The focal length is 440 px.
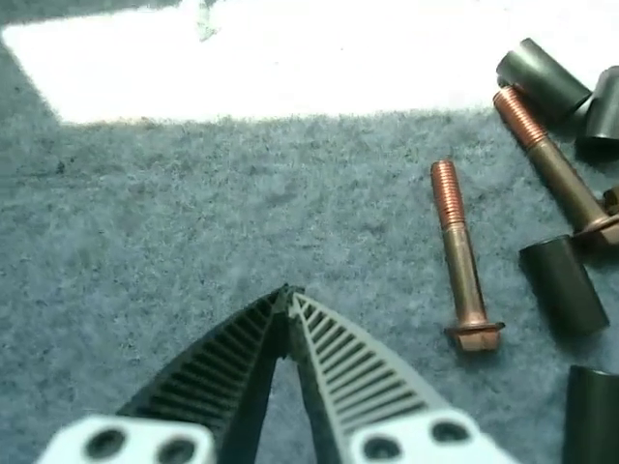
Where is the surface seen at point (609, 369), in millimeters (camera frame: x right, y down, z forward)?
(105, 49, 153)

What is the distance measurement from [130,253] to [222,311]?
0.160 ft

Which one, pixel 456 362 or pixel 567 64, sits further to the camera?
pixel 567 64

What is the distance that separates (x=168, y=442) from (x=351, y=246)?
11.5 centimetres

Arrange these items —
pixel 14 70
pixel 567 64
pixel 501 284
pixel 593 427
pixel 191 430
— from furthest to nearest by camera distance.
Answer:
pixel 14 70
pixel 567 64
pixel 501 284
pixel 593 427
pixel 191 430

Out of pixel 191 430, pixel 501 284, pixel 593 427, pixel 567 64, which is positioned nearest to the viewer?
pixel 191 430

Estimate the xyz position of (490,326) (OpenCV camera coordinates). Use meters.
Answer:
(0.062, 0.033, 0.150)

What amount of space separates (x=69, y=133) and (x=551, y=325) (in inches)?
8.71

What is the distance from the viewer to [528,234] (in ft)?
0.553

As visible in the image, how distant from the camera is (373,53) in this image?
19.9 centimetres

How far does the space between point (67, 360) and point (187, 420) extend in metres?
0.124

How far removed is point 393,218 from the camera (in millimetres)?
176

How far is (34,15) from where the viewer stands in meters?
0.231

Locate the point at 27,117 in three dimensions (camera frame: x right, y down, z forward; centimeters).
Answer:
(-13.7, -5.5, 21.2)

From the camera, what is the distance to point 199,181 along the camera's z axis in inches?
7.55

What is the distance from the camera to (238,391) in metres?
0.090

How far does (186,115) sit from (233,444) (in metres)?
0.157

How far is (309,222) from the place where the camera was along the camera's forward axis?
18.0 centimetres

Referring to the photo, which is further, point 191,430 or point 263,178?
point 263,178

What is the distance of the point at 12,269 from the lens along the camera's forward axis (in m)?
0.191

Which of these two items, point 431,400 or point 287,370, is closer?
point 431,400

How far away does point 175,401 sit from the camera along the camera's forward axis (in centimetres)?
8.5

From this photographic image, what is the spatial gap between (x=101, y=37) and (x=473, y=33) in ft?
0.591
